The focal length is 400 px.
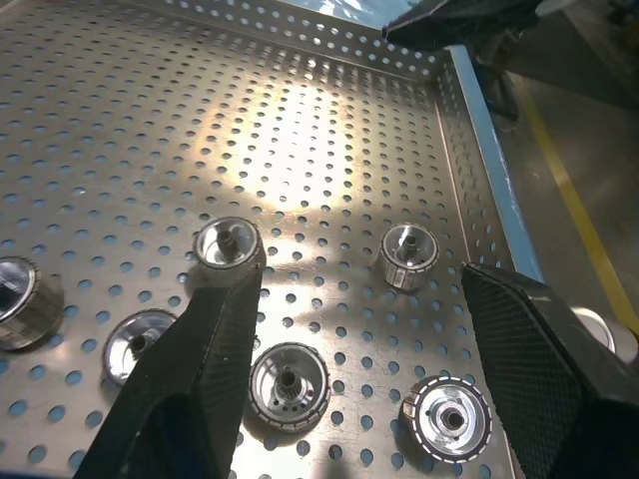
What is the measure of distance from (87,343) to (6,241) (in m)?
0.077

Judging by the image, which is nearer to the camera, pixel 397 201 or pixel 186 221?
pixel 186 221

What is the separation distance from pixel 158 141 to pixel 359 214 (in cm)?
15.2

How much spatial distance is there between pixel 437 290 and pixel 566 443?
0.198 meters

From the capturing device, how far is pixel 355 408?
0.645 ft

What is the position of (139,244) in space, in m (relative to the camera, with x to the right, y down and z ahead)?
(-0.103, 0.001, 0.224)

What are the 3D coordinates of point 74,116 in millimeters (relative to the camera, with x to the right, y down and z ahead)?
(-171, -89, 270)

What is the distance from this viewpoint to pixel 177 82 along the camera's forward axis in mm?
321

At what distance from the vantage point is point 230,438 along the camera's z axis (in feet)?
0.244

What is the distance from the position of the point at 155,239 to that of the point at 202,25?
10.39 inches

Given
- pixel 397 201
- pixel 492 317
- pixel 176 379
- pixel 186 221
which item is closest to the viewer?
pixel 176 379

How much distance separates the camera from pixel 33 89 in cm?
27.6

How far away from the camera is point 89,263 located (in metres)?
0.208

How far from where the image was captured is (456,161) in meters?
0.340

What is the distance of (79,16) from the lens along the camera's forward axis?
1.122ft

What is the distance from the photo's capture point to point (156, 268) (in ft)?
0.713

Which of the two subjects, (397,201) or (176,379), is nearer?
(176,379)

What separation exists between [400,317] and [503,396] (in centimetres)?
15.7

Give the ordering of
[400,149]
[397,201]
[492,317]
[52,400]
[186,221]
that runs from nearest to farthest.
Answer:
[492,317] → [52,400] → [186,221] → [397,201] → [400,149]

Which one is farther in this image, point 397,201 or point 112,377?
point 397,201

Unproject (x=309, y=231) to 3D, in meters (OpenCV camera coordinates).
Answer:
(-0.007, -0.008, 0.261)

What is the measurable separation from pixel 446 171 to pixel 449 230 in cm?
6.9

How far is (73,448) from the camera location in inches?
6.28
